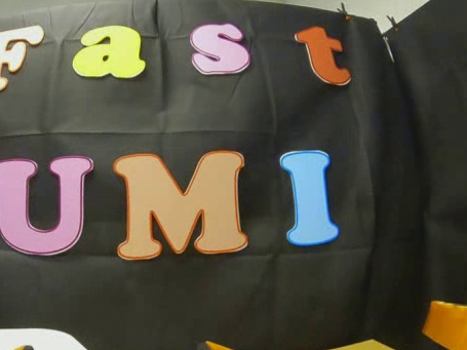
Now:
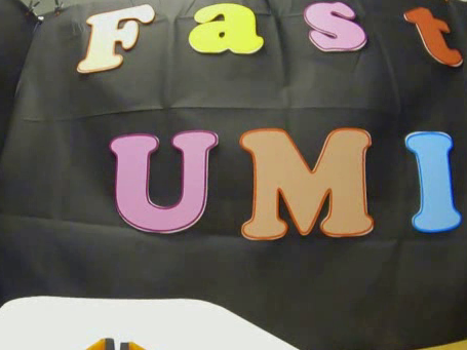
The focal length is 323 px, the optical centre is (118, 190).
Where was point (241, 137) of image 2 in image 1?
[115, 162]
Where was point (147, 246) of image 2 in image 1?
[29, 268]
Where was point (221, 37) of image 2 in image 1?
[104, 61]
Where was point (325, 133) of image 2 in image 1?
[198, 157]
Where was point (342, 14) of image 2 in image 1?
[229, 36]
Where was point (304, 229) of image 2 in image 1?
[178, 248]
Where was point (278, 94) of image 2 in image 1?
[154, 119]
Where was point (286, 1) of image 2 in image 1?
[176, 23]
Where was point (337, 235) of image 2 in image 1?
[211, 252]
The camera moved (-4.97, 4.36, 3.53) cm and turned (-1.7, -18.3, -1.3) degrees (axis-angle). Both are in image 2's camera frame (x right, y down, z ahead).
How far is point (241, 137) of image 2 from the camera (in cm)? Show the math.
Same point in image 1: (115, 162)
Lens distortion: too large to triangulate
Depth by eye: about 73.8 cm
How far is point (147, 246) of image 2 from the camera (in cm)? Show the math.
Same point in image 1: (29, 268)
Lens distortion: too large to triangulate
Depth by eye: about 80.6 cm
